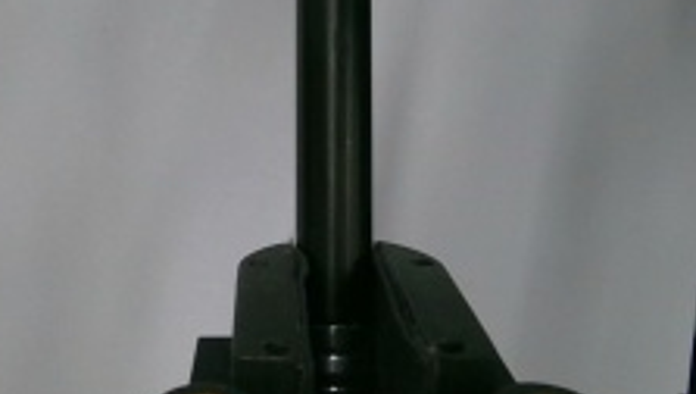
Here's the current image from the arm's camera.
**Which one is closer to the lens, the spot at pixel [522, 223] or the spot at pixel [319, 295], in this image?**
Between the spot at pixel [522, 223] and the spot at pixel [319, 295], the lens is nearest to the spot at pixel [319, 295].

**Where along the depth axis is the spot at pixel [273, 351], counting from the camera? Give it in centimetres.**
The z-distance from the camera to the spot at pixel [273, 351] is 7.1 cm.

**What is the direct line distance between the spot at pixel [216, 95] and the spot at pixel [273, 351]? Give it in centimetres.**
Measured point to point, the spot at pixel [216, 95] and the spot at pixel [273, 351] are 15.3 cm apart.

